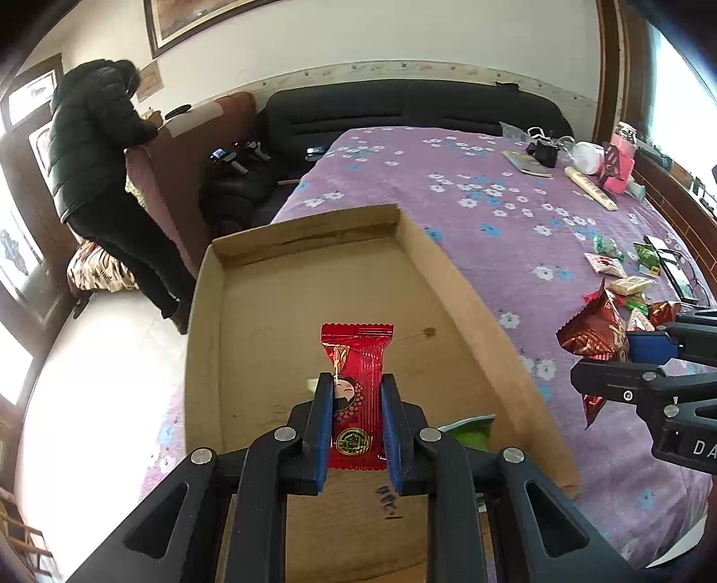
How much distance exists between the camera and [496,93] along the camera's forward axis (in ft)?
3.374

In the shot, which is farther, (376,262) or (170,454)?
(376,262)

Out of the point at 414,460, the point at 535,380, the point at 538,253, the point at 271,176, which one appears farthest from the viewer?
the point at 271,176

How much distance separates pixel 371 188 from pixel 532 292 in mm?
268

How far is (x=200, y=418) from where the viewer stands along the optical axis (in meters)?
0.146

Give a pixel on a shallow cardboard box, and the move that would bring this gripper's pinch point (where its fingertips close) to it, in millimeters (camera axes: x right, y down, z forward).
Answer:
[314,242], offset (-42, -105, 154)

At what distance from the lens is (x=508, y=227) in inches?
12.09

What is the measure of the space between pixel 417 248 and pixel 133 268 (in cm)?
116.2

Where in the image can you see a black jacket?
(90, 135)

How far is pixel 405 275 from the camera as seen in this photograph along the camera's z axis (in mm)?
260

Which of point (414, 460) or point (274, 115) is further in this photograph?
point (274, 115)

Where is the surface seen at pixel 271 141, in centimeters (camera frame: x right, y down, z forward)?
(-48.5, -98.1, 134.0)

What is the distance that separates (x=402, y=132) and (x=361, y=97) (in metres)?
0.942

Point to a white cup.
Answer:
(587, 157)

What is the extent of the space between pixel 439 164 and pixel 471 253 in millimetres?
266

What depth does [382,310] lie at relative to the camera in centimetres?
23.1

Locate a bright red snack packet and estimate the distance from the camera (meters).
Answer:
[356,386], 0.111 meters

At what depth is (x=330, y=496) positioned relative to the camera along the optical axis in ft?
0.445

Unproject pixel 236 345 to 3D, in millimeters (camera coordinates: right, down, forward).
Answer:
(-97, 29, 210)

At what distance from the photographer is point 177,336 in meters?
1.202

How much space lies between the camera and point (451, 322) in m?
0.221
